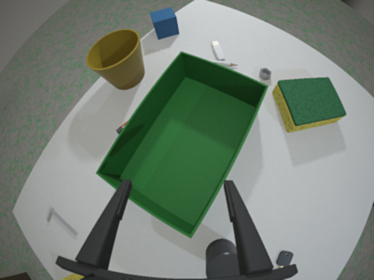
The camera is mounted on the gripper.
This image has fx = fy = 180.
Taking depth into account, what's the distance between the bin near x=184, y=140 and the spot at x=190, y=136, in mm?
10 millimetres
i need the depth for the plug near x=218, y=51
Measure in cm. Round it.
28 centimetres
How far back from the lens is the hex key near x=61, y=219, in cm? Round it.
22 centimetres
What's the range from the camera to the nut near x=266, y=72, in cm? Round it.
27 centimetres
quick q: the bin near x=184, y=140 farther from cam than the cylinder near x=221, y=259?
Yes
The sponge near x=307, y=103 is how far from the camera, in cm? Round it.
21 centimetres
